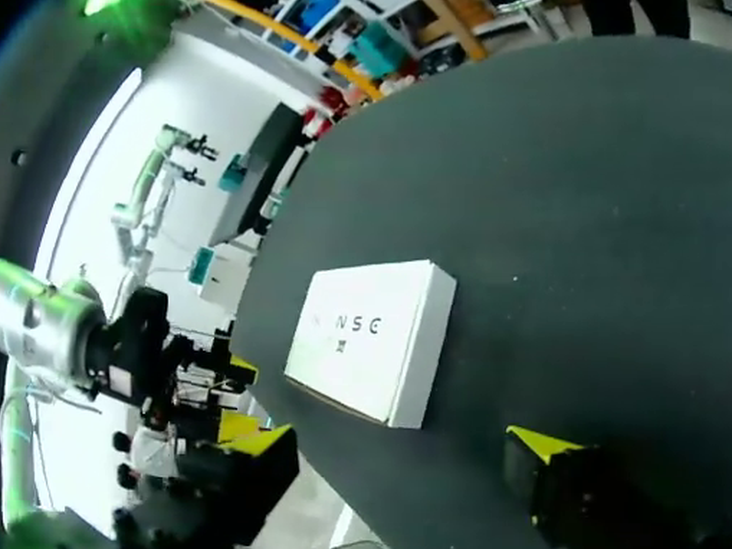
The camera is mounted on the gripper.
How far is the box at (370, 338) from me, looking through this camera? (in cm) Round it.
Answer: 28 centimetres
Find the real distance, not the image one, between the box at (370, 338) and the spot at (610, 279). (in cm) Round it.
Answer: 22 centimetres
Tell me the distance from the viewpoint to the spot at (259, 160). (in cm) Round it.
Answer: 132 centimetres
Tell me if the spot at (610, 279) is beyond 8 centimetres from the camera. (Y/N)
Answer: Y
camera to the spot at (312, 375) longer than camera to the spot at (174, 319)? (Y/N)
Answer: N
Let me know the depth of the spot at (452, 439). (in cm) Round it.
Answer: 22 centimetres
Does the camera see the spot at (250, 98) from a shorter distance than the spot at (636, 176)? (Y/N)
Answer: N
